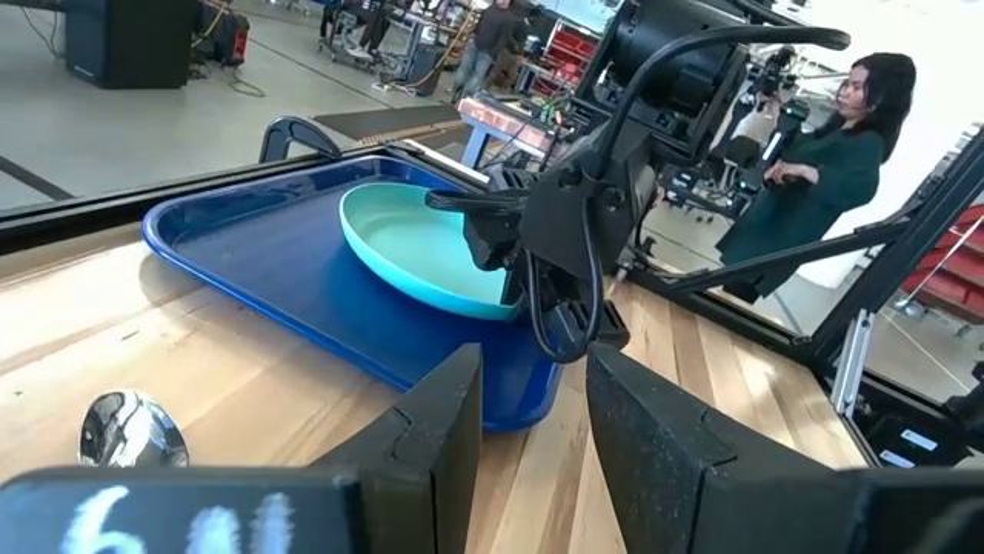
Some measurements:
### Should the TCP slide left or right to align with the spoon at 131,437? Tell me briefly.
Left, that's it.

### Is the tray at 251,233 inside 31 centimeters of the manipulator's finger tips?
no

### Forward gap along the gripper's axis between gripper tips and the spoon at 131,437? (Unit: cm) A rough figure will do. Tell me briefly.
10 centimeters along the approach axis.

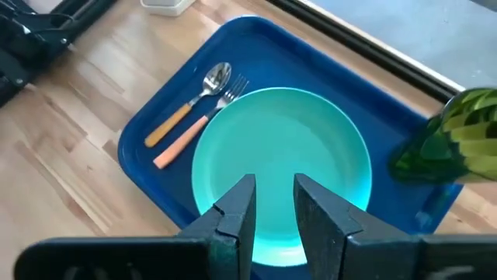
### Should the TCP slide left or right to align with the plate at 282,134? Tell me briefly.
Right, that's it.

### Is the spoon at 216,78 inside 18 centimeters of the manipulator's finger tips?
no

### Forward gap along the gripper's axis between gripper tips and the plate at 282,134? (Unit: cm) A rough figure will do. Tell me briefly.
28 centimeters along the approach axis.

